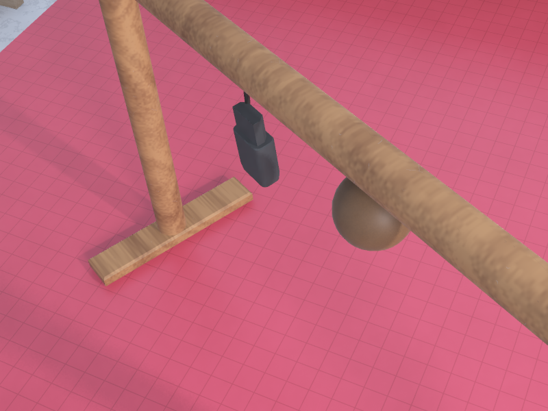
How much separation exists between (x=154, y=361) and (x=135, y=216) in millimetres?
163

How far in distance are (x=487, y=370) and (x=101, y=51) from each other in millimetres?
575

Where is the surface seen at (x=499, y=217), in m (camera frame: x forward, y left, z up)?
(0.741, -0.205, -0.011)

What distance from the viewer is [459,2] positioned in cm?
97.0

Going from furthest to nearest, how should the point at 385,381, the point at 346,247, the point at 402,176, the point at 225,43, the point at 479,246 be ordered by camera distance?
the point at 346,247 → the point at 385,381 → the point at 225,43 → the point at 402,176 → the point at 479,246

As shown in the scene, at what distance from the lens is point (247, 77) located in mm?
430

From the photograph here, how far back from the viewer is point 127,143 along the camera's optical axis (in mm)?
840

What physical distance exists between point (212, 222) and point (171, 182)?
0.079m

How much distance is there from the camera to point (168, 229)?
28.73 inches

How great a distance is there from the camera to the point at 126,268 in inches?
28.21

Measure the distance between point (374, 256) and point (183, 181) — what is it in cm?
20.6

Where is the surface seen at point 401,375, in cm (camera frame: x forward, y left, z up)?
(63.8, -10.0, -13.3)

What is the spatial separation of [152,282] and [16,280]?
123mm

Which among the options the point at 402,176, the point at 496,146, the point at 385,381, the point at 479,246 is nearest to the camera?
the point at 479,246

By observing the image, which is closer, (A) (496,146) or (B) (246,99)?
(B) (246,99)

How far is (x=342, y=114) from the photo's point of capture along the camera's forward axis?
1.299 ft

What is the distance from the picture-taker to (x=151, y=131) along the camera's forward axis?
64.3cm

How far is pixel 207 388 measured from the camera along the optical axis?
0.641 m

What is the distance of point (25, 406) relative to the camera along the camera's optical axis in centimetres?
64.1

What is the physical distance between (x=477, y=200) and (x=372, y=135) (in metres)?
0.398

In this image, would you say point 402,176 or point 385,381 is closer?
point 402,176

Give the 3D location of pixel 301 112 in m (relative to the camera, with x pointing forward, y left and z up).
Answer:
(0.404, -0.013, 0.046)

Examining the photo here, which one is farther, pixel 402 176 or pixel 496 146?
pixel 496 146
